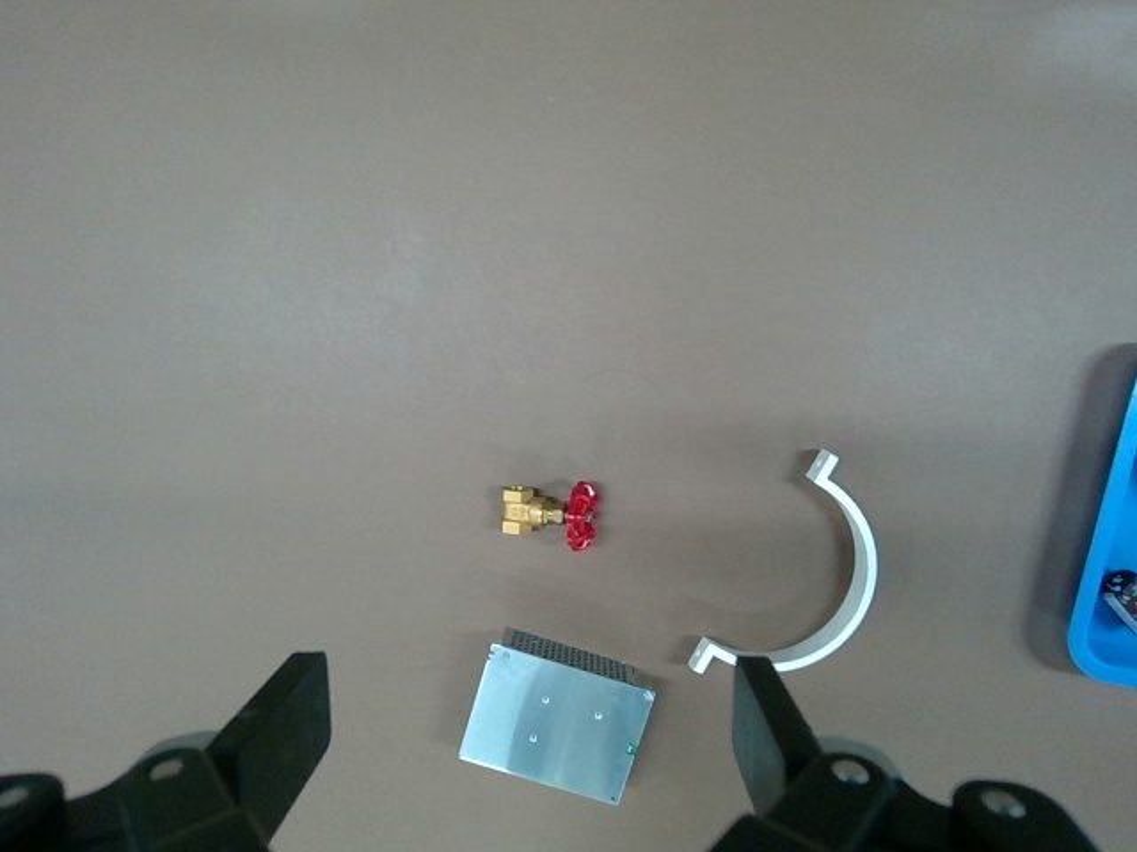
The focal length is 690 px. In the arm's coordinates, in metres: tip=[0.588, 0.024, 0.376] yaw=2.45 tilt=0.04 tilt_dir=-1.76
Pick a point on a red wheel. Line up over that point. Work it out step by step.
Red wheel: at (583, 515)
Going straight down, the gripper lands at: (569, 491)
Error right in the picture ≈ 0.010 m
Error up in the picture ≈ -0.017 m
Picture right, in the arm's axes = (cos(yaw), sin(yaw)) = (cos(2.45), sin(2.45)) = (-0.770, 0.638)
Picture up, in the arm's axes = (-sin(yaw), cos(yaw)) = (-0.638, -0.770)
Move = error right × picture right + error up × picture up = 0.010 × (-0.770, 0.638) + (-0.017) × (-0.638, -0.770) = (0.003, 0.019) m
Goal = tip + move = (0.588, 0.024) + (0.003, 0.019) = (0.591, 0.043) m
Length of the move = √(0.003² + 0.019²) = 0.019 m
Already lined up (within 0.02 m)? 0.019 < 0.02, so yes
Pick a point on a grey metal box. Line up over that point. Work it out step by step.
Grey metal box: at (555, 725)
Going straight down, the gripper lands at: (569, 491)
Error right in the picture ≈ -0.014 m
Error up in the picture ≈ -0.180 m
Picture right, in the arm's axes = (cos(yaw), sin(yaw)) = (cos(2.45), sin(2.45)) = (-0.770, 0.638)
Picture up, in the arm's axes = (-sin(yaw), cos(yaw)) = (-0.638, -0.770)
Move = error right × picture right + error up × picture up = -0.014 × (-0.770, 0.638) + (-0.180) × (-0.638, -0.770) = (0.126, 0.130) m
Goal = tip + move = (0.588, 0.024) + (0.126, 0.130) = (0.714, 0.154) m
Length of the move = √(0.126² + 0.130²) = 0.181 m
Already lined up (within 0.02 m)? 0.181 ≥ 0.02, so no
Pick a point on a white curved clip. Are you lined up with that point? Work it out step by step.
White curved clip: at (864, 575)
Going straight down, the gripper lands at: (569, 491)
Error right in the picture ≈ 0.223 m
Error up in the picture ≈ -0.071 m
Picture right, in the arm's axes = (cos(yaw), sin(yaw)) = (cos(2.45), sin(2.45)) = (-0.770, 0.638)
Picture up, in the arm's axes = (-sin(yaw), cos(yaw)) = (-0.638, -0.770)
Move = error right × picture right + error up × picture up = 0.223 × (-0.770, 0.638) + (-0.071) × (-0.638, -0.770) = (-0.126, 0.197) m
Goal = tip + move = (0.588, 0.024) + (-0.126, 0.197) = (0.462, 0.221) m
Length of the move = √((-0.126)² + 0.197²) = 0.234 m
Lined up (within 0.02 m)? 0.234 ≥ 0.02, so no
